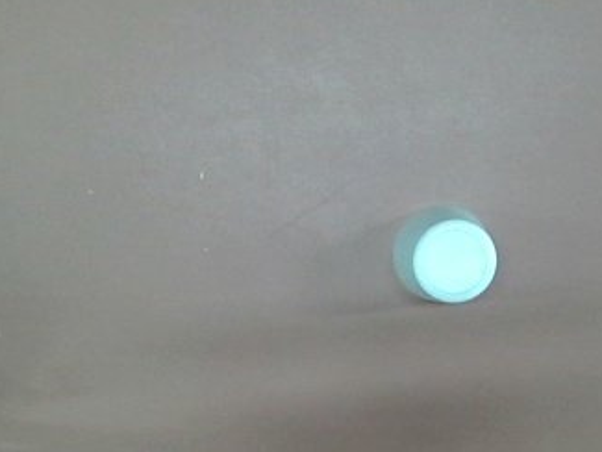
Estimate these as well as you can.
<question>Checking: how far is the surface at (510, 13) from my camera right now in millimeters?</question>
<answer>549</answer>
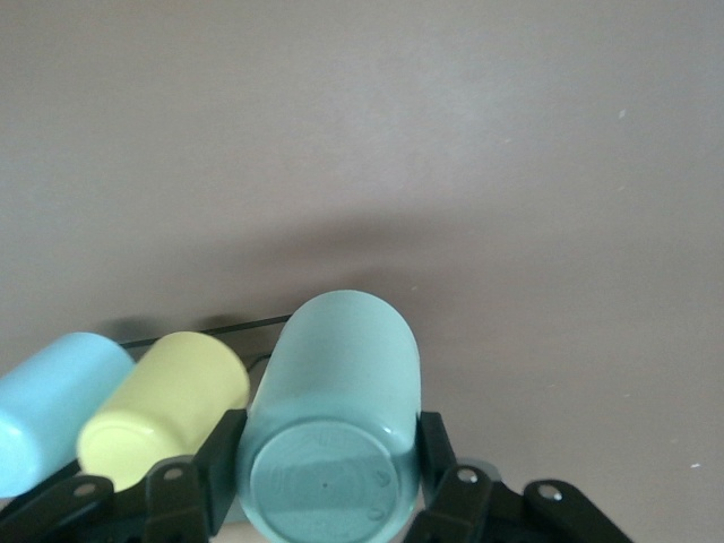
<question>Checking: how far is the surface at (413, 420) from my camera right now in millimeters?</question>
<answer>140</answer>
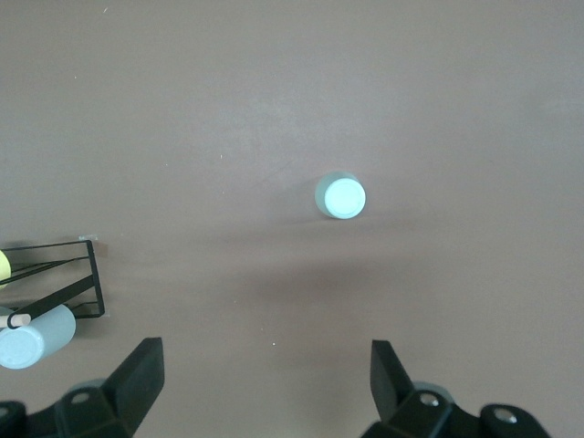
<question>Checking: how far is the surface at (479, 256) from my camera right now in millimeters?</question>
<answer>581</answer>
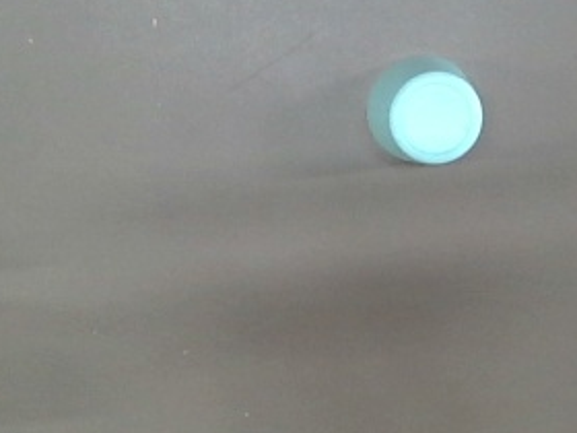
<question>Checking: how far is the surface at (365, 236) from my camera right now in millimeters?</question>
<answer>578</answer>
